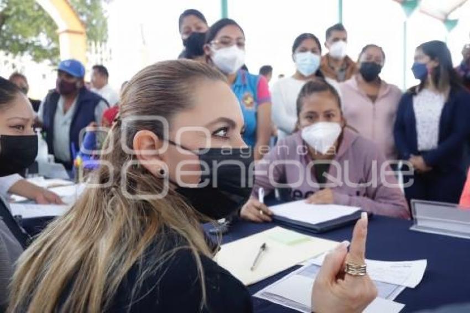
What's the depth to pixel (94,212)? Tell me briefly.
That's 3.7 ft.
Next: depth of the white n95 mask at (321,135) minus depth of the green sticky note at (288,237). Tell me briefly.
By about 1.3 ft.
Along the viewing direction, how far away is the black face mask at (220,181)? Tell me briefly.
Roughly 4.1 ft from the viewpoint.
